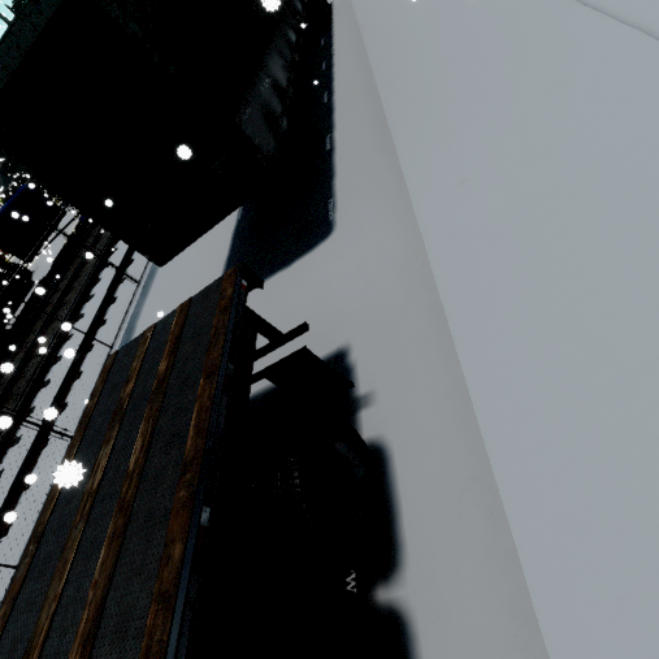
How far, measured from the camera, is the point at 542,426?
2421 millimetres

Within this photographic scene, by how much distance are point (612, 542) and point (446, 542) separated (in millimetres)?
1196

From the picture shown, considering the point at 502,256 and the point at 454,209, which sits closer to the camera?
the point at 502,256

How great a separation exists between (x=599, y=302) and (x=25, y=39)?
6.04 m

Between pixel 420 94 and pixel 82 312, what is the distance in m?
10.7

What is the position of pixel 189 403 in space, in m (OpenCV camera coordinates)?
(-0.98, 0.52, 2.97)

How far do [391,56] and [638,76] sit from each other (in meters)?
5.15

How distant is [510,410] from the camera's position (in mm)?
2606

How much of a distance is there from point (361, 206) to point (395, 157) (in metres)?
0.96

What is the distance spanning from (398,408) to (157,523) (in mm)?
2137

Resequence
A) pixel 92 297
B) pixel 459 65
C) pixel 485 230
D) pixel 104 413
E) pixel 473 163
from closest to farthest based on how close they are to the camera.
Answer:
pixel 485 230, pixel 104 413, pixel 473 163, pixel 459 65, pixel 92 297

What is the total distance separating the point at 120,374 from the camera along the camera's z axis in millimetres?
4146

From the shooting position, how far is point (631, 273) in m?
2.57

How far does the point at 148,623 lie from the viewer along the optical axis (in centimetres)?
202

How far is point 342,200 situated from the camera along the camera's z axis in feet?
22.2

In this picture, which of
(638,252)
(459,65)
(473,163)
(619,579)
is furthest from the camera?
(459,65)

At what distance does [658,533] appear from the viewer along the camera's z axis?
1832mm

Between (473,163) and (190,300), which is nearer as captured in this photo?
(190,300)

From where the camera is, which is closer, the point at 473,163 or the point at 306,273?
the point at 473,163

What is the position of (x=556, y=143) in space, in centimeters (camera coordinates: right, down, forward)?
(205, -167, 366)

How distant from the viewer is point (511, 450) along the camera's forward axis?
247 centimetres

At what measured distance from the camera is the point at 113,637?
215 cm

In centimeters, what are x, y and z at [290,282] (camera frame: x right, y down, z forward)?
(-58, -71, 639)
